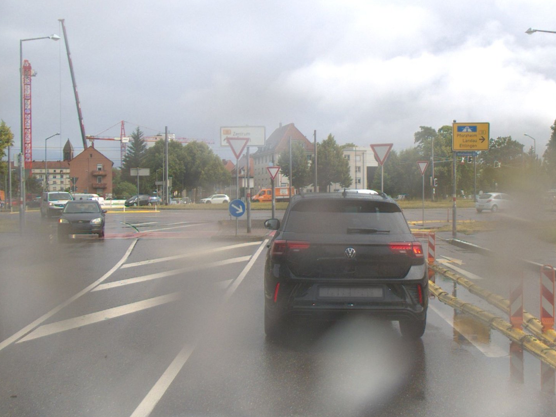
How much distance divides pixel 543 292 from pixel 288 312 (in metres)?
2.97

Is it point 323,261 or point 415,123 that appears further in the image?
point 415,123

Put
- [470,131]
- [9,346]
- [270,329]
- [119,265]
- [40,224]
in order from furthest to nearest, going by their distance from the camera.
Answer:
[40,224]
[470,131]
[119,265]
[9,346]
[270,329]

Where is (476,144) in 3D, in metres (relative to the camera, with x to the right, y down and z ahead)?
(8.13, -2.51, 25.03)

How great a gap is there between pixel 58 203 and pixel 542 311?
146ft

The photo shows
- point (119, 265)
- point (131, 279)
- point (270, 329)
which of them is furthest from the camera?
point (119, 265)

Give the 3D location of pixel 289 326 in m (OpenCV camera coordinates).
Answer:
(0.11, 1.12, 6.21)

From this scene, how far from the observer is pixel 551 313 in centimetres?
688

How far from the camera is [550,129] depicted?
23.9m

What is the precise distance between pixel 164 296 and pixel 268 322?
12.8 feet

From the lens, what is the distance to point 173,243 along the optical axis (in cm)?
2123

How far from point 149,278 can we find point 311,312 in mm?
6435

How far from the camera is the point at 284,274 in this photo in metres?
6.31

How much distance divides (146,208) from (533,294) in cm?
5567

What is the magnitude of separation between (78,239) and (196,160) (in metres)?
5.63

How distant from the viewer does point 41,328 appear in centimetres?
784

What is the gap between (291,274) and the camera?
6.28 metres

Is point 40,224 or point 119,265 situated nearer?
point 119,265

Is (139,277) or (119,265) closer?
(139,277)

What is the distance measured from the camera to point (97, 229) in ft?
85.3

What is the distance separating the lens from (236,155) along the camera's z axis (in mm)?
21261

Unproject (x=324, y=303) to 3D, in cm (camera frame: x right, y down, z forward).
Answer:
(46, 89, 610)

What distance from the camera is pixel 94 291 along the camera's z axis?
422 inches
